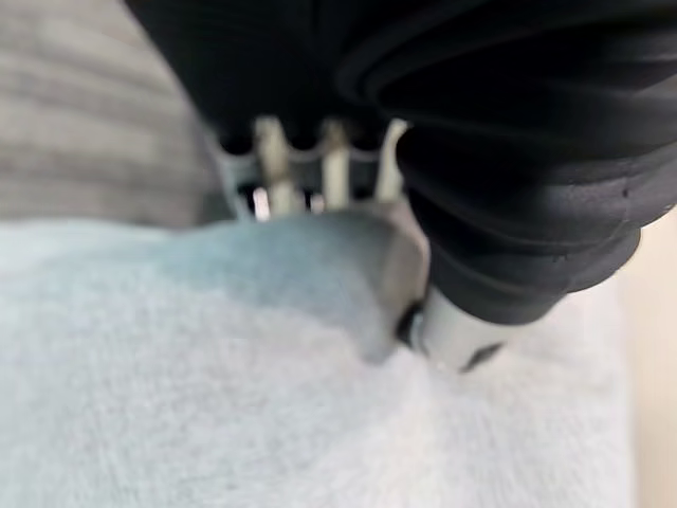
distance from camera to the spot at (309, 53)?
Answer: around 85 millimeters
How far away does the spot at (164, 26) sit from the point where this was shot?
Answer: around 82 millimeters
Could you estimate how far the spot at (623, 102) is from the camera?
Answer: around 52 millimeters
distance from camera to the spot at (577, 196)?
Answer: around 66 millimeters
